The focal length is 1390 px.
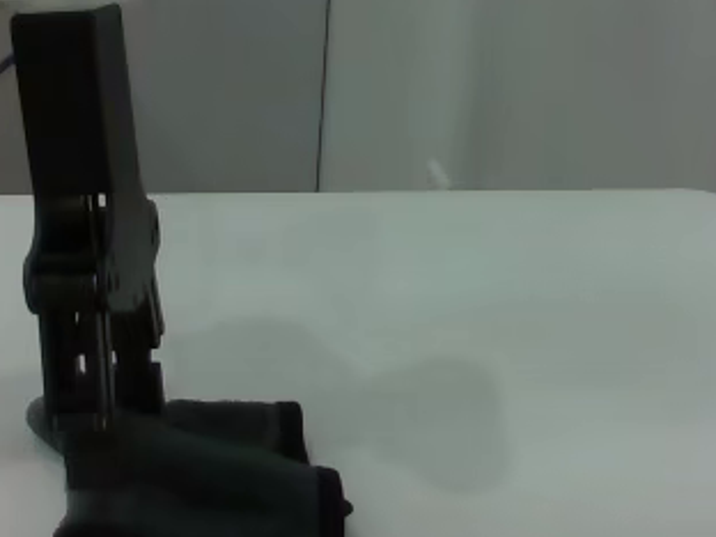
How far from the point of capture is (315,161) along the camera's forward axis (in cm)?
203.4

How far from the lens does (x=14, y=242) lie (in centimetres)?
66.3

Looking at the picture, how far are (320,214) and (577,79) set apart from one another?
2.017 feet

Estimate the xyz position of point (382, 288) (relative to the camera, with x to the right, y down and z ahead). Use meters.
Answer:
(0.011, 0.009, 0.654)

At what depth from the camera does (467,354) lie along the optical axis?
60.3 cm

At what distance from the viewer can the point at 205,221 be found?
0.702 meters

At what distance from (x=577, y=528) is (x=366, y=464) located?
0.081 m

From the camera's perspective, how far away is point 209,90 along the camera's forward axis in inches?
75.79

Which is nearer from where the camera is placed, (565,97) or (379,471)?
(379,471)

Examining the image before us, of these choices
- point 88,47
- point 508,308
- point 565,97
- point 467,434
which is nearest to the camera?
point 88,47

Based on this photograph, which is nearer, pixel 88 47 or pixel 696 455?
pixel 88 47

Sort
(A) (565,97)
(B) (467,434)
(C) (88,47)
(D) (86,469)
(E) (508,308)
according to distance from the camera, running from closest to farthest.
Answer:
(C) (88,47), (D) (86,469), (B) (467,434), (E) (508,308), (A) (565,97)

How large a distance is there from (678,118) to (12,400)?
72.1cm

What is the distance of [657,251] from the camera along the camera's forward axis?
2.386ft

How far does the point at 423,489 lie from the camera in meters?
0.506

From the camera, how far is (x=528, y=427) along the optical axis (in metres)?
0.553

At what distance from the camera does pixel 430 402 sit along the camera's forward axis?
562 millimetres

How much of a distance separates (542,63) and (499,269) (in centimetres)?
69.8

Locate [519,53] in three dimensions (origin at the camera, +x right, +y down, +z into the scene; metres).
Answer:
(0.162, -0.215, 1.391)

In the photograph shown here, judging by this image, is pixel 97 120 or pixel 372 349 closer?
pixel 97 120

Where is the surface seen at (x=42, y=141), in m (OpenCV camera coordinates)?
(-0.095, -0.038, 0.424)

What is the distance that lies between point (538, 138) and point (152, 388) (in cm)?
90.5

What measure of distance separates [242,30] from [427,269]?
1.279 meters
